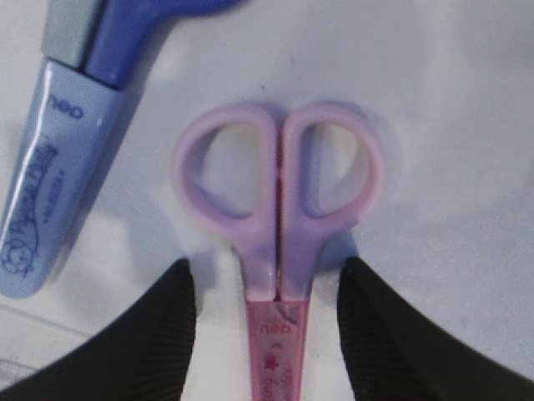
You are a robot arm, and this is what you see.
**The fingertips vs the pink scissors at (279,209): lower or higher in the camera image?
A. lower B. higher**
A

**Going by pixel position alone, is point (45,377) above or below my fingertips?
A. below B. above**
A

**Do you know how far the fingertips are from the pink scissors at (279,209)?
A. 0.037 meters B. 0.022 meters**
B

